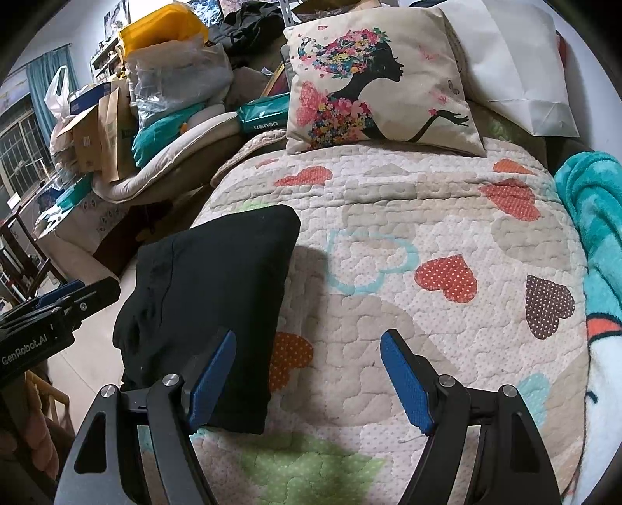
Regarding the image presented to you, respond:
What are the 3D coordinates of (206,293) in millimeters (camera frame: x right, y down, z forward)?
(-77, 19, 169)

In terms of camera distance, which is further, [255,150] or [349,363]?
[255,150]

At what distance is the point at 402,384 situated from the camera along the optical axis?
3.31 inches

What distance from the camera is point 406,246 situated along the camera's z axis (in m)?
0.24

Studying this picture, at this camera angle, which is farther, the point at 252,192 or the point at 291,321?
the point at 252,192

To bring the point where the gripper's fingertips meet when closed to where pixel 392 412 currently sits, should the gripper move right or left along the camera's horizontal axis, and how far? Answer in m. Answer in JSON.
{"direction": "right", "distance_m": 0.058}

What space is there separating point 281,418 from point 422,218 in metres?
0.25

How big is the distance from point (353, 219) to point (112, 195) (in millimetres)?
805

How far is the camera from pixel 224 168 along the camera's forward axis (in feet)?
1.61

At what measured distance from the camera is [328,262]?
244mm

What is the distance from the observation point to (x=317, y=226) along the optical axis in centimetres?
28.2

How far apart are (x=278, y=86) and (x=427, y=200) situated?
67.8 cm

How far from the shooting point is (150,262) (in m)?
0.21

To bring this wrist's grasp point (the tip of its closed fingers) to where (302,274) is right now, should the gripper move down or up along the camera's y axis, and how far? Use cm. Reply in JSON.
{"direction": "up", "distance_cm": 3.0}

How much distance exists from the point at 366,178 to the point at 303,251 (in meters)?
0.14

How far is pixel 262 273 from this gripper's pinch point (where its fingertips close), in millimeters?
62

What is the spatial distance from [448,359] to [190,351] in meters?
0.19

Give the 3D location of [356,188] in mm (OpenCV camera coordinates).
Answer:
(63, -104, 295)

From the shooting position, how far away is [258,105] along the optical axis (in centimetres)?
49.8

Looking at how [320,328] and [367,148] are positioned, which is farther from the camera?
[367,148]

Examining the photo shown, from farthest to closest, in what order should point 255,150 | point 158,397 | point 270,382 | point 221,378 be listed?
point 255,150 → point 270,382 → point 221,378 → point 158,397

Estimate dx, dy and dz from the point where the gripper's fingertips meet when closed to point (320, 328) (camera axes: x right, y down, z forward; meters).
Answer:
(0.010, 0.014, 0.069)

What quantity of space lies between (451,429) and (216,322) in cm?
14.7

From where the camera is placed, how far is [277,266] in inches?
7.11

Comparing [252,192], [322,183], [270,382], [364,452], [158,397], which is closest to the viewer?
[158,397]

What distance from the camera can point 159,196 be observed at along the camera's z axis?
569mm

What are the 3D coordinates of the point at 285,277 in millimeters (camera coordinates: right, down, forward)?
(-18, 7, 189)
